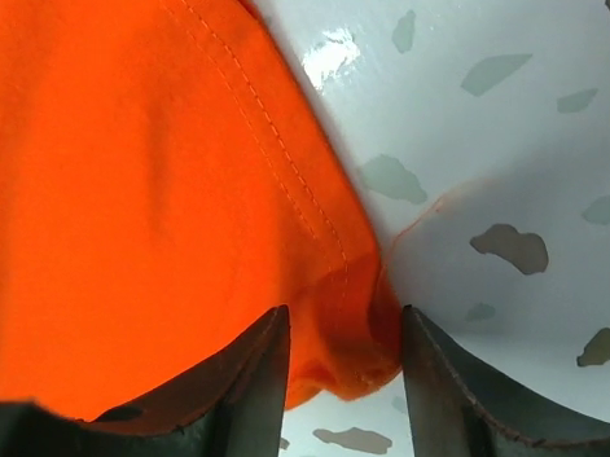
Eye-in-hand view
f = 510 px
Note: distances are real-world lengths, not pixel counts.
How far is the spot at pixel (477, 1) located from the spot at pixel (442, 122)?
26 mm.

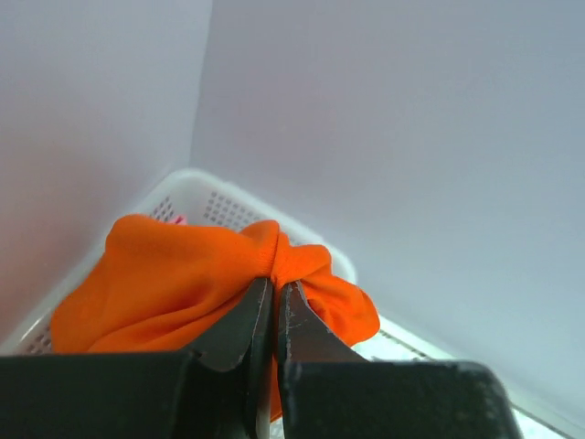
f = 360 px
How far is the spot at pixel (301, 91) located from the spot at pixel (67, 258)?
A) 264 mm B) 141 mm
A

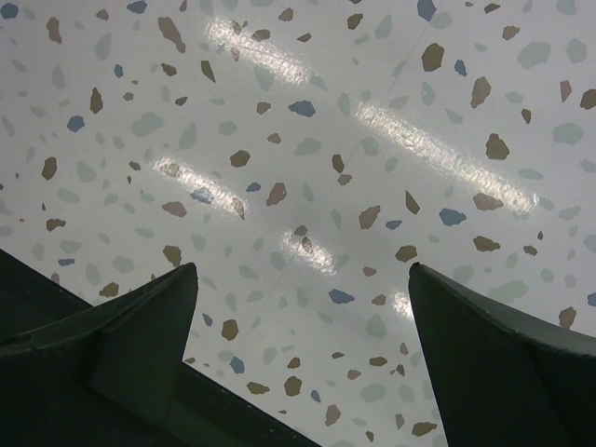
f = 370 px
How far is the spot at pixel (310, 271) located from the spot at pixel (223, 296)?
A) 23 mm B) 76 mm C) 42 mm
B

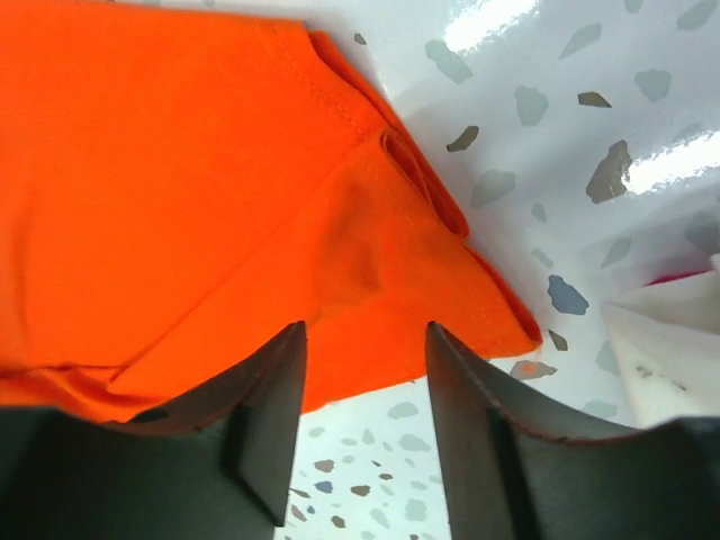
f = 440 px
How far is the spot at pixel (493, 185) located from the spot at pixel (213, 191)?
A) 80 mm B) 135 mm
B

